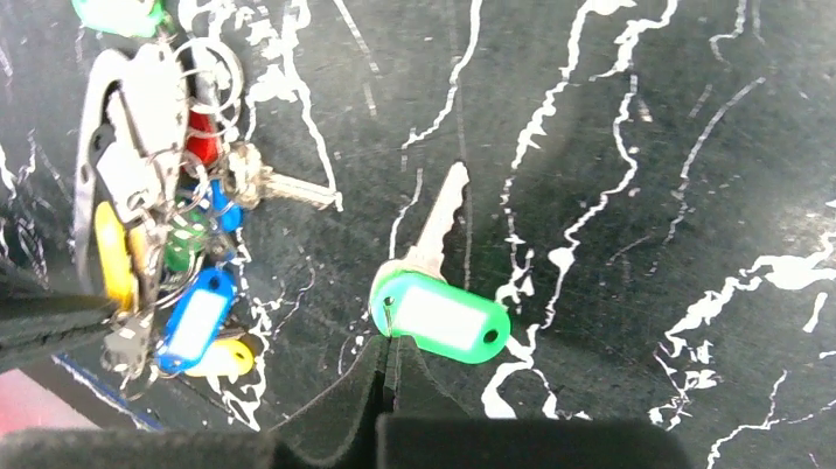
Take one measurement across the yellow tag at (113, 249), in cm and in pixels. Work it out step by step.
Physical size ≈ 4.7 cm
Edge pixels: (104, 202), (125, 310)
Size in the image = √((125 − 104)² + (310 − 202)²) = 110 px
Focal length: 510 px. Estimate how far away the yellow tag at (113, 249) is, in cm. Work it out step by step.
Depth = focal length × physical size ÷ size in the image = 510 × 4.7 ÷ 110 = 21.8 cm
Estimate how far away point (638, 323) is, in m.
0.15
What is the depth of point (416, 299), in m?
0.15
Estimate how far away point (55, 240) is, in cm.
29.6
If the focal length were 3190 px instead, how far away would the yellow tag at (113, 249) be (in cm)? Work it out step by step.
Depth = focal length × physical size ÷ size in the image = 3190 × 4.7 ÷ 110 = 136.3 cm
